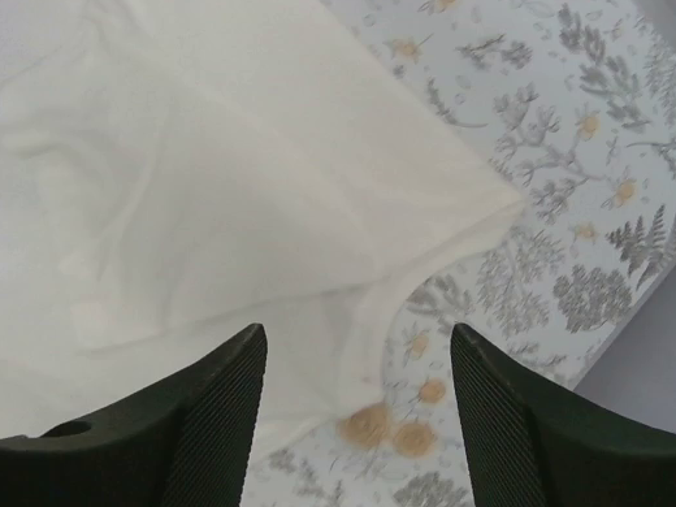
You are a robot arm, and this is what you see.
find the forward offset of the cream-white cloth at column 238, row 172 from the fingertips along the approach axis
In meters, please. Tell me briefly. Something like 0.176m.
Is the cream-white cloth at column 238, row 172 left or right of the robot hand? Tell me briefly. Should be left.
